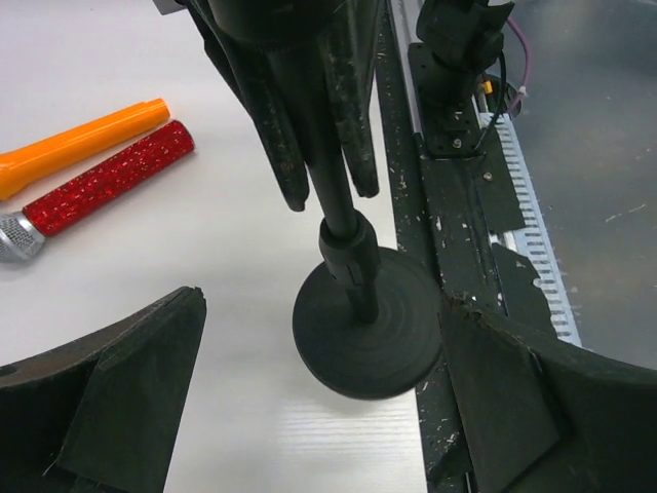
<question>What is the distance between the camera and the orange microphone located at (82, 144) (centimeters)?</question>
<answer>About 44.9 cm</answer>
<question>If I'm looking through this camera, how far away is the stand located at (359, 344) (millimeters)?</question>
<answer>About 274 mm</answer>
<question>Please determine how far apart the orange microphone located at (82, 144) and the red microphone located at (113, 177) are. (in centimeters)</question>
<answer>About 6.9 cm</answer>
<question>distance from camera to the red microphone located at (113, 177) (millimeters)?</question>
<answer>About 424 mm</answer>
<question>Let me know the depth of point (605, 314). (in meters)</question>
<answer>About 0.402 m</answer>
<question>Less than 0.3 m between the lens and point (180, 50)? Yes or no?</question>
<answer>No</answer>
